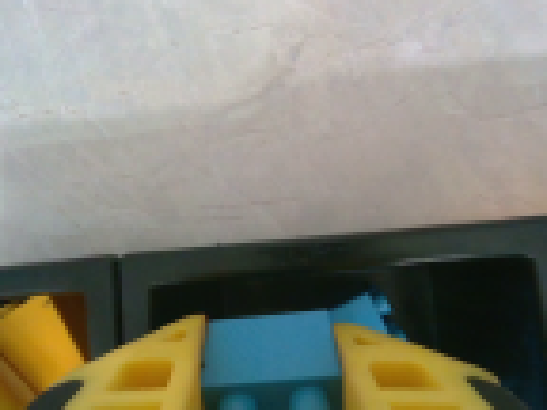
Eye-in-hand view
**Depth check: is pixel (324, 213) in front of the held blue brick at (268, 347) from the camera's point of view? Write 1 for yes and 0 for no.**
0

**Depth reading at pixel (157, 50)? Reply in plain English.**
The z-distance from the camera to pixel (157, 50) is 18.8 cm.

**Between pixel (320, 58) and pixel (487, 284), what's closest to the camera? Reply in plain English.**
Comparing pixel (320, 58) and pixel (487, 284), the smaller distance from the camera belongs to pixel (487, 284).

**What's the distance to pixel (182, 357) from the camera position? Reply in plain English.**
The camera's distance to pixel (182, 357) comes out to 7.1 cm.

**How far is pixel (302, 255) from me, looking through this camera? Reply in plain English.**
The z-distance from the camera to pixel (302, 255) is 9.6 cm.

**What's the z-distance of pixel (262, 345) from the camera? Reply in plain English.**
Looking through the camera, pixel (262, 345) is about 7.6 cm away.

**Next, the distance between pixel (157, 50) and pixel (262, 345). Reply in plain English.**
The Euclidean distance from pixel (157, 50) to pixel (262, 345) measures 16.9 cm.

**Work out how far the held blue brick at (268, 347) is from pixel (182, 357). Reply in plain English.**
The distance separating the held blue brick at (268, 347) and pixel (182, 357) is roughly 1.8 cm.

